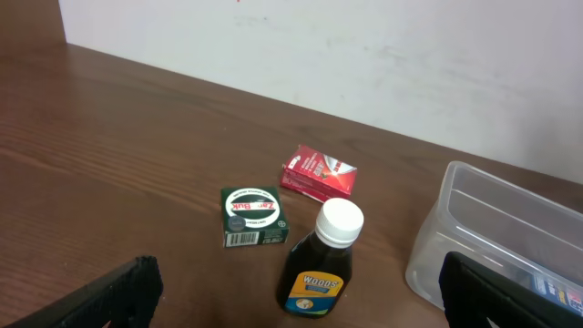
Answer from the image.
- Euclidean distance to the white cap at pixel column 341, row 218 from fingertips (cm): 10.5
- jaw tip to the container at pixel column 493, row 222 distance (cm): 30.4
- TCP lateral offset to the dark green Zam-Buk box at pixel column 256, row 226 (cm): left 3.6
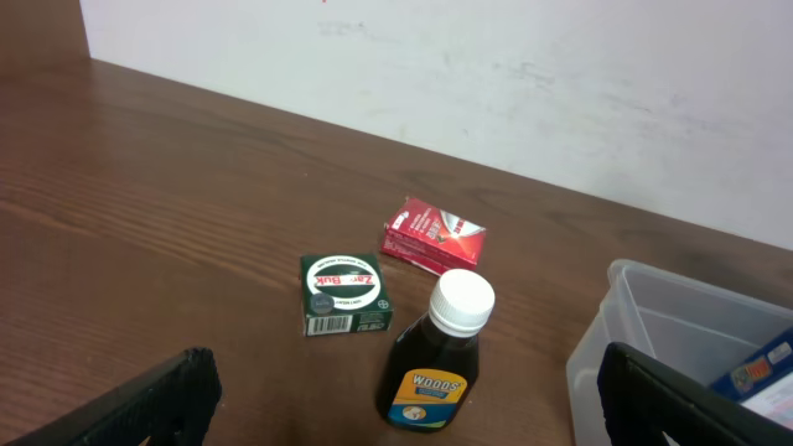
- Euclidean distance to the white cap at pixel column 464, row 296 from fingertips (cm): 10.5
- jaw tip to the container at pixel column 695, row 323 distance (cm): 32.5
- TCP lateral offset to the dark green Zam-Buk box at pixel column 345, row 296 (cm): left 3.9
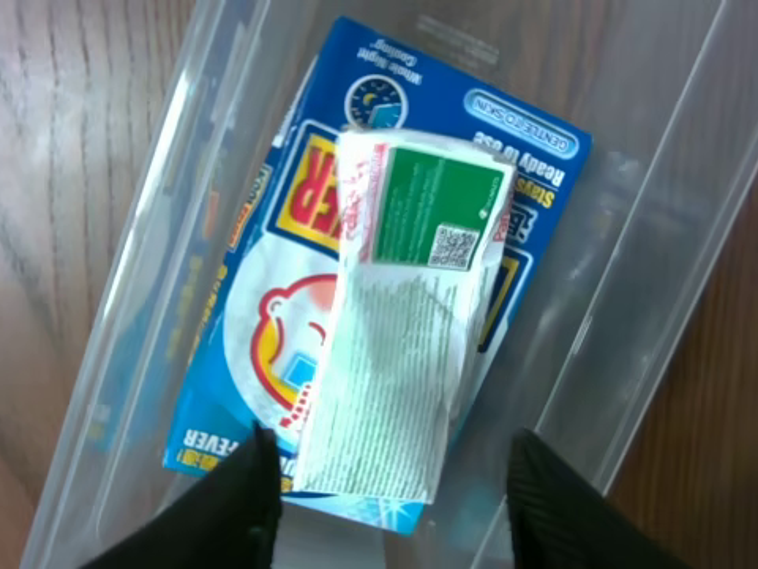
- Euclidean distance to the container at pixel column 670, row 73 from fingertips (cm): 21.3
